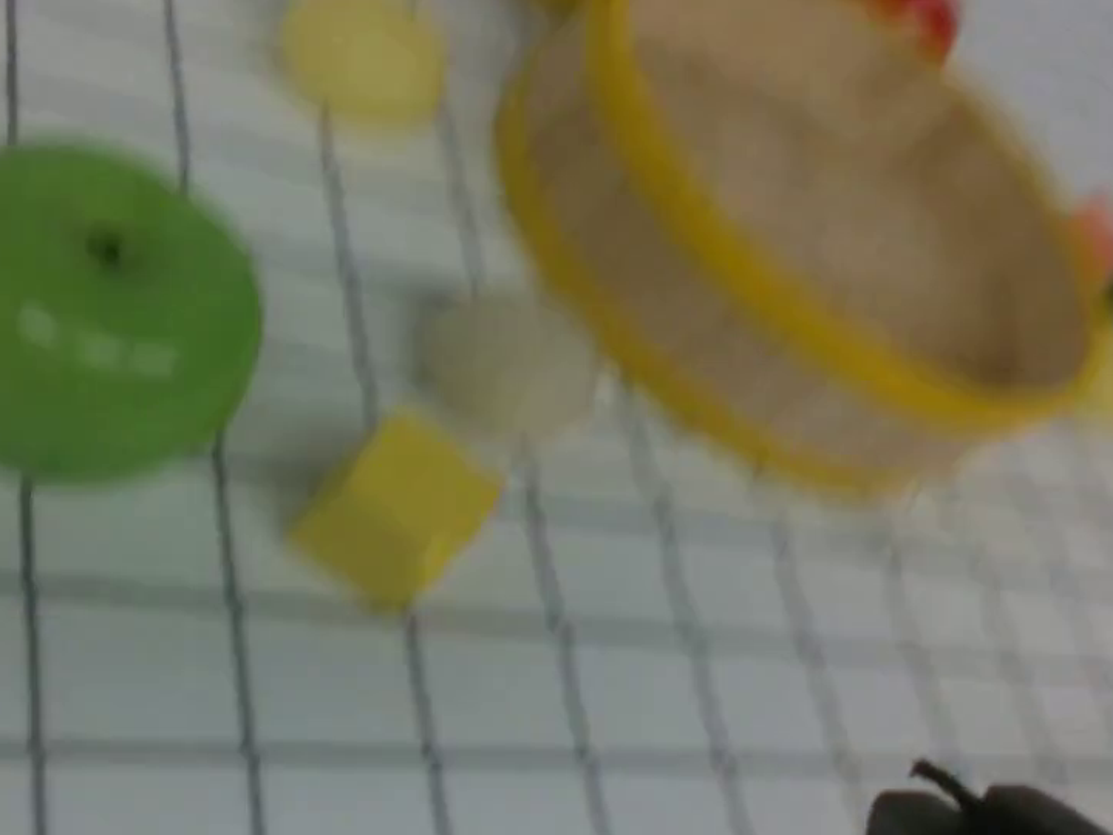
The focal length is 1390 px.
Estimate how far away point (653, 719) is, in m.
0.376
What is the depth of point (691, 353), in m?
0.421
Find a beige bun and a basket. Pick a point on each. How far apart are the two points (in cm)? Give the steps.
Beige bun: pixel (503, 365), depth ≈ 38.6 cm
Basket: pixel (733, 252), depth ≈ 39.6 cm
Offset across the image ≈ 7.4 cm
Depth offset = 39.6 - 38.6 = 1.0 cm
Straight-line distance = sqrt(offset across the image^2 + depth offset^2) = sqrt(7.4^2 + 1.0^2) = 7.5 cm
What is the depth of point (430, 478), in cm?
32.8
